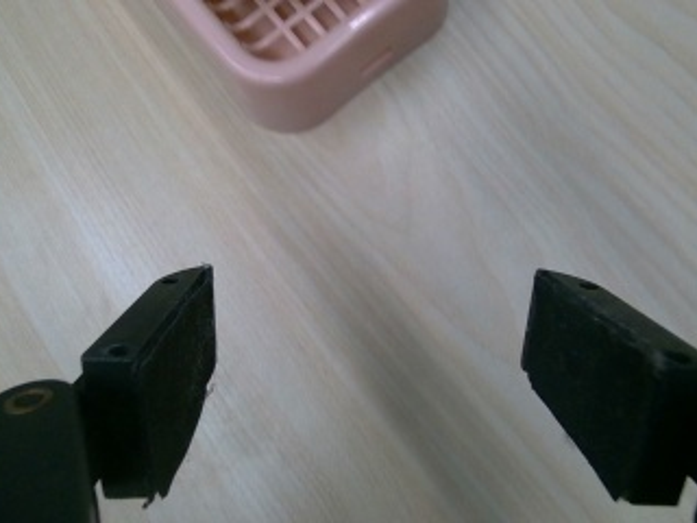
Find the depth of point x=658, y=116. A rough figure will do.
165 mm.
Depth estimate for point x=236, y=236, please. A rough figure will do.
166 mm.
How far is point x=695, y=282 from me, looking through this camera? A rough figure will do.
158 mm.
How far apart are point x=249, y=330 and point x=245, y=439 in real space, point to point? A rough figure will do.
37 mm.
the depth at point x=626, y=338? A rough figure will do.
71 mm.
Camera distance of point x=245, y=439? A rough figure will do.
159 mm.
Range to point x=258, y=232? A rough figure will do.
165 mm.
